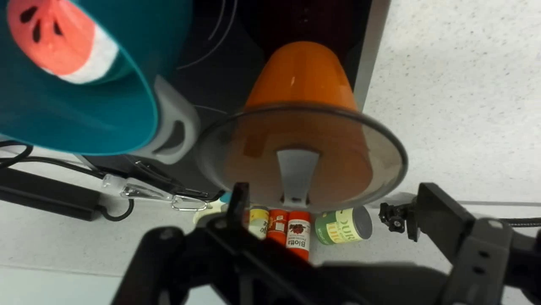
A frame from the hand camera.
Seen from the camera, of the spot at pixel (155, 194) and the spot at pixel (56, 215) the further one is the spot at pixel (56, 215).
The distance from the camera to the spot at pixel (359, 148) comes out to 14.0 centimetres.
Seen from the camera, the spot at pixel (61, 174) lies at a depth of 41.4 centimetres.
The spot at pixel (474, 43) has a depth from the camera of 18.6 centimetres.
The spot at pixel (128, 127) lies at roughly 17.1 centimetres from the camera.
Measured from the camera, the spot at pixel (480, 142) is 26.7 centimetres away.
